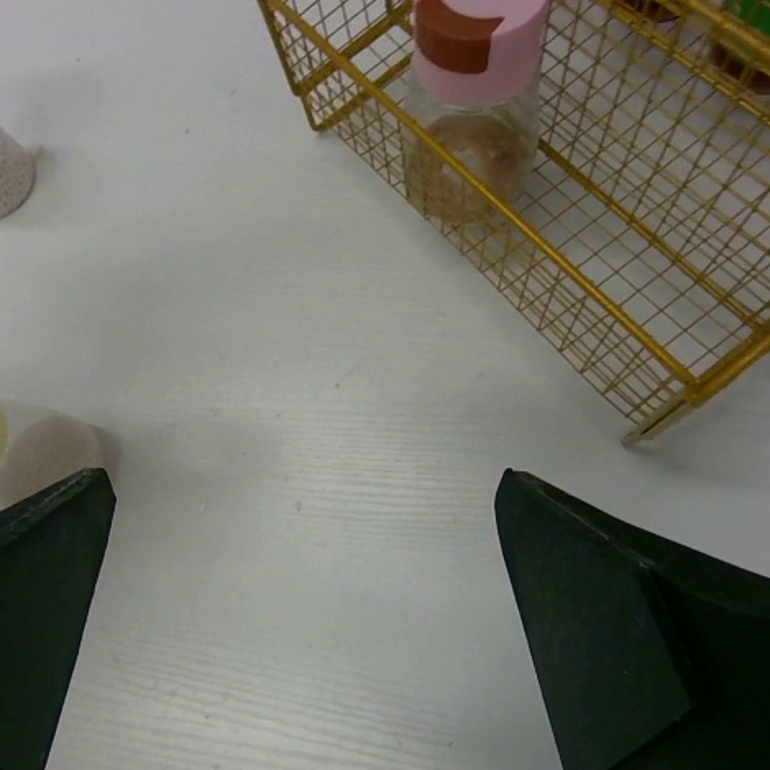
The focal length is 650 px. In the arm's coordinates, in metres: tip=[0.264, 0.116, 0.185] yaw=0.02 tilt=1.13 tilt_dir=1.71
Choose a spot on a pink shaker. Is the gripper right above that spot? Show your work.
Pink shaker: at (478, 99)
Spot straight below the gripper: (398, 527)
Error right in the picture ≈ 0.050 m
Error up in the picture ≈ 0.146 m
Picture right, in the arm's axes = (cos(yaw), sin(yaw)) = (cos(0.02), sin(0.02)) = (1.000, 0.020)
Picture up, in the arm's axes = (-sin(yaw), cos(yaw)) = (-0.020, 1.000)
Move = error right · picture right + error up · picture up = 0.050 · (1.000, 0.020) + 0.146 · (-0.020, 1.000) = (0.047, 0.147) m
New position = tip + move = (0.264, 0.116) + (0.047, 0.147) = (0.311, 0.263) m
Distance to move = √(0.047² + 0.147²) = 0.154 m
Lined up (within 0.02 m)? 0.154 ≥ 0.02, so no
